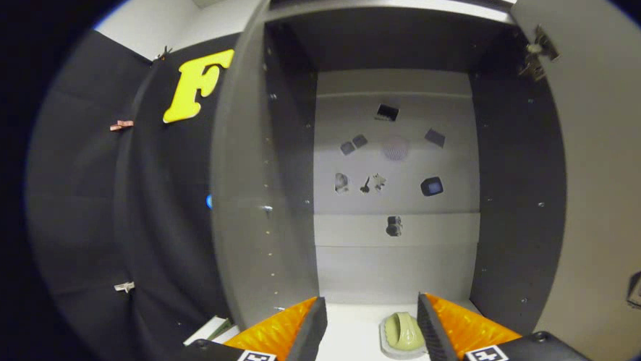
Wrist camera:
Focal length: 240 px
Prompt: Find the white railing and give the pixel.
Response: I can't answer that: there isn't a white railing in the photo.

